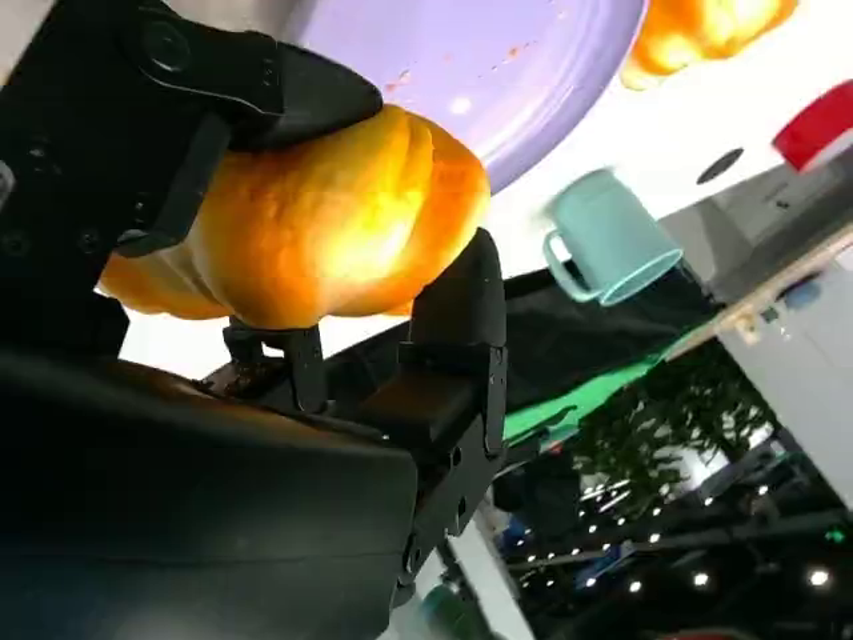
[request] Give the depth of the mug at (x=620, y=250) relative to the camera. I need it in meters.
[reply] roughly 0.418 m
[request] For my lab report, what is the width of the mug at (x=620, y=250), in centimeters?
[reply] roughly 9.2 cm
